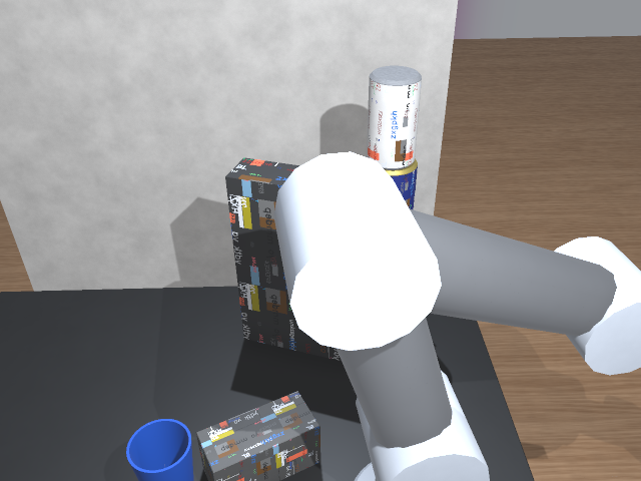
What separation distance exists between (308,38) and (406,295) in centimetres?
81.1

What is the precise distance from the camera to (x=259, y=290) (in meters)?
0.852

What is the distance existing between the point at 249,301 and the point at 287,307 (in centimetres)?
6.1

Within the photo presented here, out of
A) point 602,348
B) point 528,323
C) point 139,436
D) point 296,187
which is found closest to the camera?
point 296,187

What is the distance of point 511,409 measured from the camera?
1788mm

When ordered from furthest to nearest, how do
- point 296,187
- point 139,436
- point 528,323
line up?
point 139,436
point 528,323
point 296,187

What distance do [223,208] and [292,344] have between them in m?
0.497

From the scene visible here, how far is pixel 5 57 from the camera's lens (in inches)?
43.35

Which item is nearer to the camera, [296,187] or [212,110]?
[296,187]

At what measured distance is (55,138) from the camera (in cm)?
119.5

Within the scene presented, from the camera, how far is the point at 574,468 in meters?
1.619

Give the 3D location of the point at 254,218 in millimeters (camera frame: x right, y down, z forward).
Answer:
(-87, -29, 782)

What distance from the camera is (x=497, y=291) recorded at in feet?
1.589

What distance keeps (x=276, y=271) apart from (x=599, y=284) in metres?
0.415

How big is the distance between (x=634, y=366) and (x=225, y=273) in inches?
37.65

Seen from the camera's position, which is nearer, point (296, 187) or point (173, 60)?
point (296, 187)

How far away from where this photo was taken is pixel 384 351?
0.453 meters

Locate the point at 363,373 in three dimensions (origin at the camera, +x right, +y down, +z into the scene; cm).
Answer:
(3.4, 10.8, 47.6)

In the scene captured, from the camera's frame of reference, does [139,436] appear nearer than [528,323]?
No

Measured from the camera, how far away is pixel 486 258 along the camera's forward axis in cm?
47.4

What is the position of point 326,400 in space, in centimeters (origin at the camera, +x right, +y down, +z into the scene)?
(0.8, 22.3, 81.9)

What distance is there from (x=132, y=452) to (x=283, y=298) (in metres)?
0.295

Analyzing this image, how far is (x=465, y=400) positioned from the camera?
0.816m
